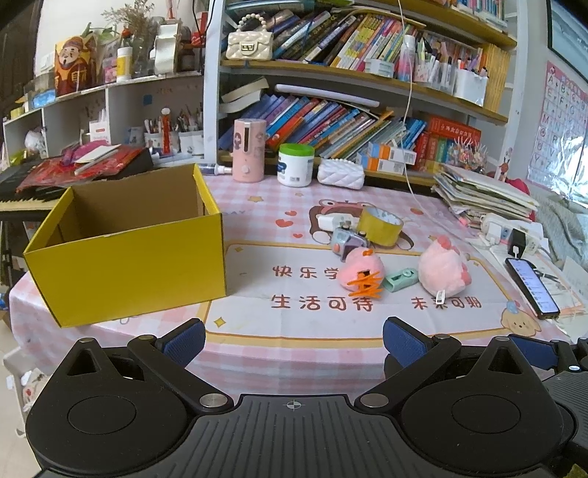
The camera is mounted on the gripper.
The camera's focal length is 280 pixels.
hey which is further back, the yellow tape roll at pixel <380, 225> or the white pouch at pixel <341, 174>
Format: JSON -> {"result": "white pouch"}
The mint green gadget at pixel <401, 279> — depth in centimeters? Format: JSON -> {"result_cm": 38.6}
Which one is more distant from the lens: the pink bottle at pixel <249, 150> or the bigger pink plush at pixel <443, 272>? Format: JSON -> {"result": "pink bottle"}
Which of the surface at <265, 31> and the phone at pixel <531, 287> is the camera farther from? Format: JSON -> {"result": "surface at <265, 31>"}
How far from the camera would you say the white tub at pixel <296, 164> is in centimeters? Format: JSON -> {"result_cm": 65.8}
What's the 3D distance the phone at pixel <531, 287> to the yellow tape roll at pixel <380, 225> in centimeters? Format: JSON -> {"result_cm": 33.6}
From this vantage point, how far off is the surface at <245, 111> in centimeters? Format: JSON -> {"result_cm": 74.8}
